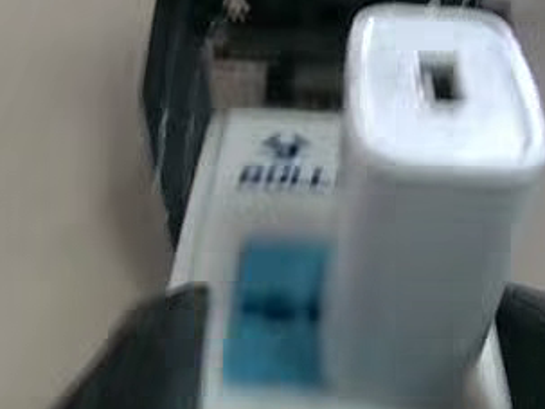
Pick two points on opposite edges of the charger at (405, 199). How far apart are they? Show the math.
Actual size ≈ 2.1 cm
Opposite edges: (339, 193), (518, 211)
Size in pixels = √((518 − 339)² + (211 − 193)²) = 180 px
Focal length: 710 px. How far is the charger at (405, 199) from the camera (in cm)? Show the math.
Depth = focal length × actual size / size in pixels = 710 × 2.1 / 180 = 8.3 cm
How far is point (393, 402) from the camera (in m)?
0.10
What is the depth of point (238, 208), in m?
0.14
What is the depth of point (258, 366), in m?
0.11
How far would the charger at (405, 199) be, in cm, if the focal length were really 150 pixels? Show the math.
Depth = focal length × actual size / size in pixels = 150 × 2.1 / 180 = 1.8 cm
